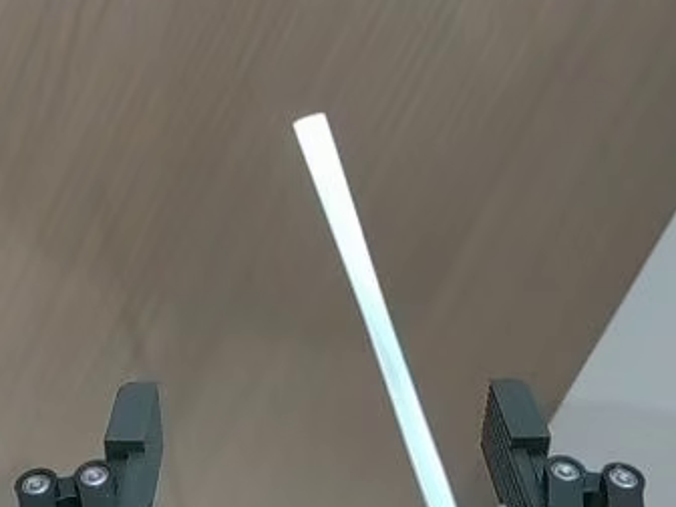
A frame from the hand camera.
For point <276, 465> versus point <161, 292>, the deeper object is point <276, 465>.
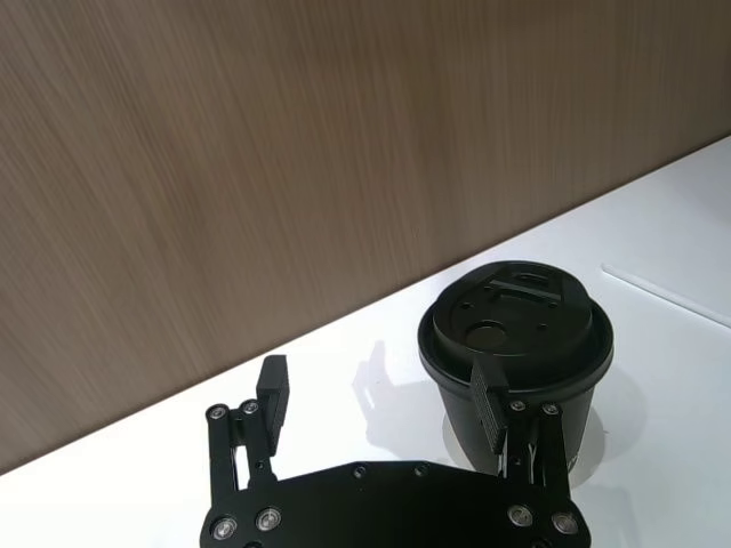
For point <94, 344> versus point <656, 112>, the deeper object is point <656, 112>.
